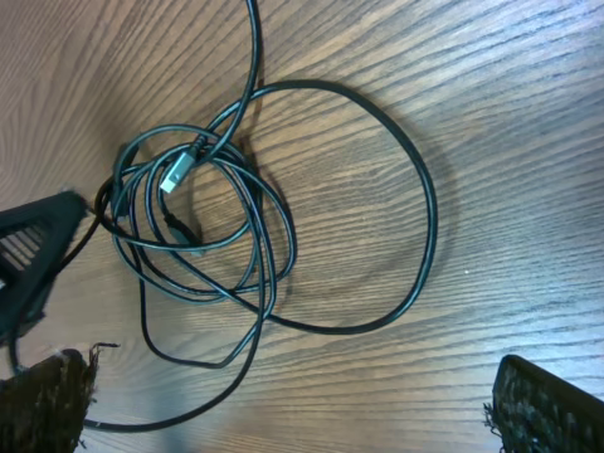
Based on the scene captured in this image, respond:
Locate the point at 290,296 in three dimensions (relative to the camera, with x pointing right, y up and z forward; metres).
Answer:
(-0.009, -0.052, 0.304)

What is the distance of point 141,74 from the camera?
30.7 centimetres

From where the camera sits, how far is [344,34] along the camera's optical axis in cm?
21.2

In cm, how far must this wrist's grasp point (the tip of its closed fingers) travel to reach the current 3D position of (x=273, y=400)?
29.6

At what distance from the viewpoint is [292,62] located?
234 millimetres

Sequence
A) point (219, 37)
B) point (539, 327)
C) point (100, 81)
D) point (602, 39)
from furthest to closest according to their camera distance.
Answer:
1. point (100, 81)
2. point (219, 37)
3. point (539, 327)
4. point (602, 39)

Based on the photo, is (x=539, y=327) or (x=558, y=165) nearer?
(x=558, y=165)

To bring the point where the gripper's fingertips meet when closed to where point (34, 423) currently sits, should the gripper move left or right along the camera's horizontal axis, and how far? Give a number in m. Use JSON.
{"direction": "left", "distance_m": 0.047}

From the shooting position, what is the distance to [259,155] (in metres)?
0.27

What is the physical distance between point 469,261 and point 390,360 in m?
0.10

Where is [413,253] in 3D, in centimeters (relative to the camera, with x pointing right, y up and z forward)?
(6.4, -1.6, 23.6)

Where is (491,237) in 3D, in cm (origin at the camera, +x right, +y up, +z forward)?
(9.6, -0.5, 20.8)

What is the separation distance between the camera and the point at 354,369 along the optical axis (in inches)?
11.62

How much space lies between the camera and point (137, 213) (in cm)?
37.5

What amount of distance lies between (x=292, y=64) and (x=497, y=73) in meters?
0.11

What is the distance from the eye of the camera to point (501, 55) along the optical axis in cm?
17.7

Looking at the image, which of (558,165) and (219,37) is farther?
(219,37)

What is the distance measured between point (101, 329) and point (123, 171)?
28.6cm

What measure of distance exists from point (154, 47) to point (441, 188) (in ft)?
0.73

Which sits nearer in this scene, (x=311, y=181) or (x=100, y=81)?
(x=311, y=181)

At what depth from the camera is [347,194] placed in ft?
0.81

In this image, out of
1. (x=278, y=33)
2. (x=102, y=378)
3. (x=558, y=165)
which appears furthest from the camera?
(x=102, y=378)

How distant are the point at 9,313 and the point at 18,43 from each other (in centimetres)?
29.7

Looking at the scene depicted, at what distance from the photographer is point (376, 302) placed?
0.26 meters

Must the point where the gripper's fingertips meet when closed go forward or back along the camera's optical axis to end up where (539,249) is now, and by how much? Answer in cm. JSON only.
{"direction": "forward", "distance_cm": 10.3}

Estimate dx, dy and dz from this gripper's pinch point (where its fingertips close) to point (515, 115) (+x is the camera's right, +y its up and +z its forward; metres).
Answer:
(0.097, 0.084, 0.088)

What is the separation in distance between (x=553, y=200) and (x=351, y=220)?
0.11 m
